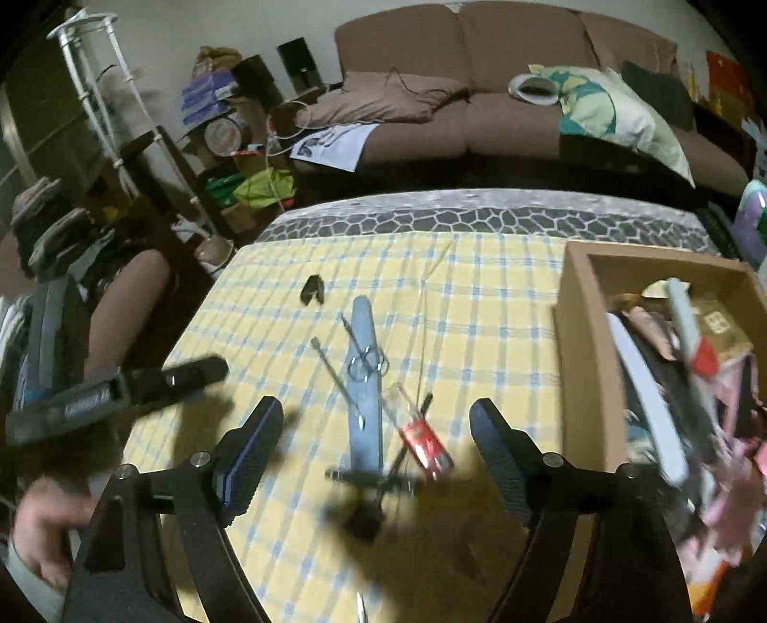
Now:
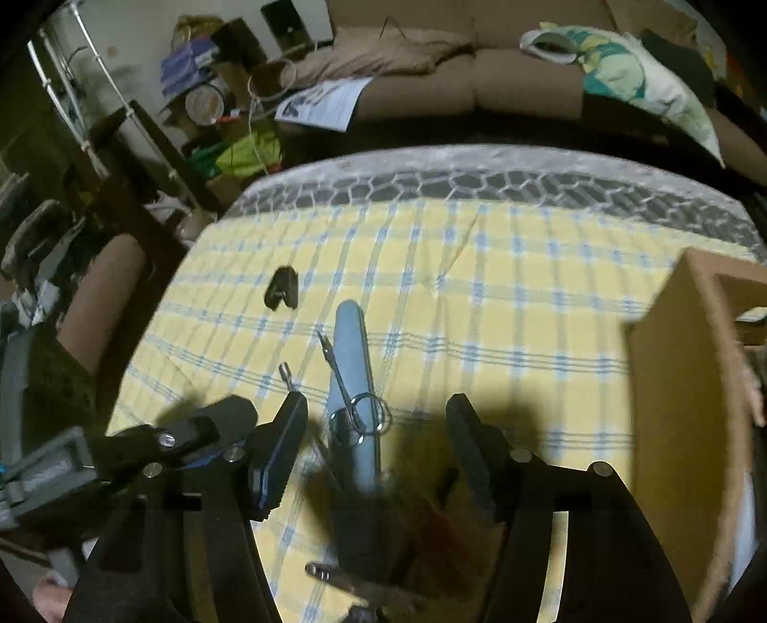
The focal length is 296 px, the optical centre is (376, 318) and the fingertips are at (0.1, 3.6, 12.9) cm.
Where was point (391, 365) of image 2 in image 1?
[389, 334]
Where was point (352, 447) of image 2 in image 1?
[363, 380]
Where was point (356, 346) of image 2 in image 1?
[366, 323]
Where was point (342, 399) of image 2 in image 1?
[357, 352]
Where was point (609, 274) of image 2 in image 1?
[544, 276]
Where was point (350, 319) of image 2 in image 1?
[362, 308]
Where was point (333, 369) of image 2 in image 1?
[351, 337]
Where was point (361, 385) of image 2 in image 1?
[370, 344]
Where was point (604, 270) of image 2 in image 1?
[540, 274]
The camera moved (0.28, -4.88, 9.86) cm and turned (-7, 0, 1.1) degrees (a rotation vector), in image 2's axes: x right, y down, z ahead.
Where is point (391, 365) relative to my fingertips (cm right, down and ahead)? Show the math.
In image 1: (389, 334)
Lens distortion: small
Corrected for the turn = (389, 334) rotated by (7, 0, -1.1) degrees = (389, 298)
Parallax in y = 298 - 365 = -67 px
Pixels from centre = 298 - 318 = -20 px
Depth = (focal length · move down - pixels from centre · move ahead) / parallax = (296 · (-4.88) - (-20) · 9.86) / (-67) = (-1444.48 - (-197.2)) / (-67) = -1247.28 / (-67) = 18.6 cm
Right of the camera = (x - centre x) · depth / focal length = (391 - 376) · 18.6 / 296 = 0.9 cm
Down from the camera = (y - centre y) · depth / focal length = (365 - 318) · 18.6 / 296 = 3.0 cm
From the fingertips = (right, down, depth) - fingertips = (0.9, 3.0, 18.6) - (0.1, 3.6, 12.9) = (0.8, -0.6, 5.7) cm
If I closed now, would that point be between the fingertips? no
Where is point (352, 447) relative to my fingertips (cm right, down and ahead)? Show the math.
In image 1: (363, 380)
Lens distortion: small
Corrected for the turn = (363, 380) rotated by (7, 0, -1.1) degrees = (364, 343)
Parallax in y = 343 - 447 = -104 px
Pixels from centre = 343 - 318 = 25 px
Depth = (focal length · move down - pixels from centre · move ahead) / parallax = (296 · (-4.88) - 25 · 9.86) / (-104) = (-1444.48 - 246.5) / (-104) = -1690.98 / (-104) = 16.3 cm
Right of the camera ≈ -1.4 cm
Down from the camera ≈ 7.6 cm
From the fingertips = (right, down, depth) - fingertips = (-1.4, 7.6, 16.3) - (0.1, 3.6, 12.9) = (-1.5, 4.0, 3.4) cm
If I closed now, would that point be between the fingertips? no
